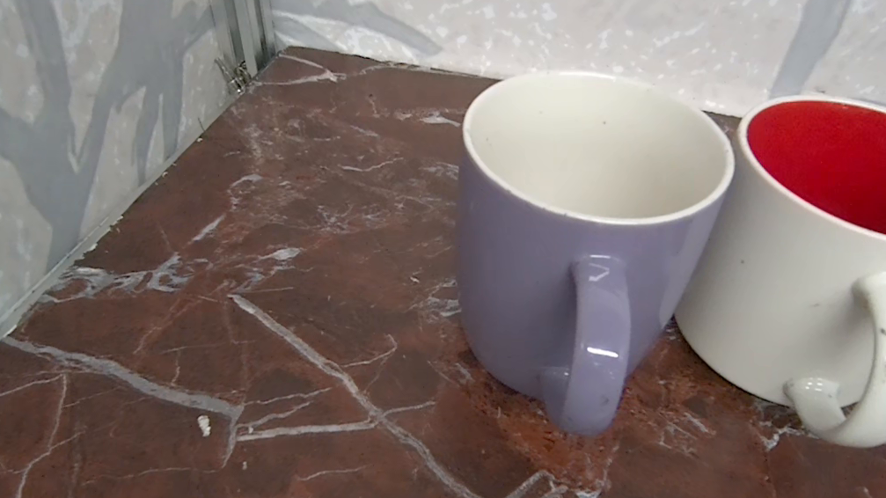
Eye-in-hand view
(1) Which side of the frame, left or right, would you cut away to lose the handle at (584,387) while keeping the red-lined mug at (842,245)? Answer in JSON.
Solution: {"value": "left"}
(2) After rotating the photo 90 degrees clockwise, is the red-lined mug at (842,245) lower or higher than the handle? Answer in JSON.
Solution: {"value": "lower"}
(3) If an editor dragged the two together until they overlapped, respecting occlusion by depth, which of the lilac mug at (596,171) or the handle would stay fully visible? Answer in JSON.
Solution: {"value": "the handle"}
(4) If you slide a card upward over the picture from the bottom, which of the handle or the red-lined mug at (842,245) disappears later? Answer in JSON.
Solution: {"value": "the red-lined mug"}
(5) To bring the camera into contact with one of the lilac mug at (596,171) or the handle, which needs less travel? Answer in JSON.
Solution: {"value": "the handle"}
